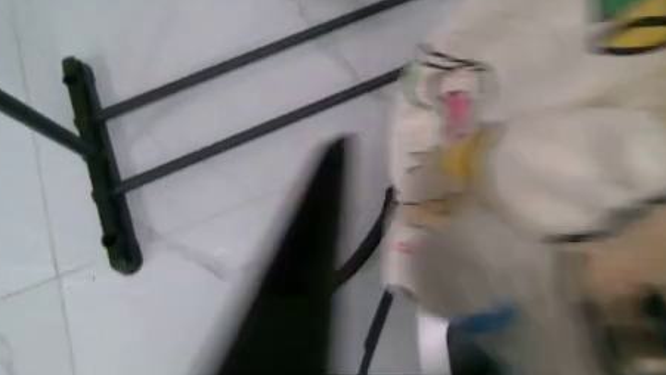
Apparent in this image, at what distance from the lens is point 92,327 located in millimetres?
762

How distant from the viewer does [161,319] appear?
2.480ft

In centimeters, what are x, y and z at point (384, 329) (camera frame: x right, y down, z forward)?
(7.8, 21.1, 72.6)

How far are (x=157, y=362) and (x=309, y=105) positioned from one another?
461 mm

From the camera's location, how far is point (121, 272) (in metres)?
0.768

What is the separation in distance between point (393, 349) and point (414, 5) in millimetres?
603

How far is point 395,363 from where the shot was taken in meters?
0.715

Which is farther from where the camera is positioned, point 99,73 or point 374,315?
point 99,73

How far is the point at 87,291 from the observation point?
2.547 ft

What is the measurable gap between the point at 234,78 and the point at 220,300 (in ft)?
1.234

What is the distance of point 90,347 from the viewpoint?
2.476 feet

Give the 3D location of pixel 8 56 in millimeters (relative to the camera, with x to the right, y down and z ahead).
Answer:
(-587, -239, 910)

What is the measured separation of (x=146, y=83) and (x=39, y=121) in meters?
0.229

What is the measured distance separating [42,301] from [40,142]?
264 mm

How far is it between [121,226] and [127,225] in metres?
0.014

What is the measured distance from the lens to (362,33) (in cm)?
86.7

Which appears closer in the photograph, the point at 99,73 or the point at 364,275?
the point at 364,275

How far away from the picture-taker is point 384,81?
83.6 cm

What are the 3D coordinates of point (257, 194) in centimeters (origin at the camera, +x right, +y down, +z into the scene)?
(-12.0, 1.0, 79.8)

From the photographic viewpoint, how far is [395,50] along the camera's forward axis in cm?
85.3
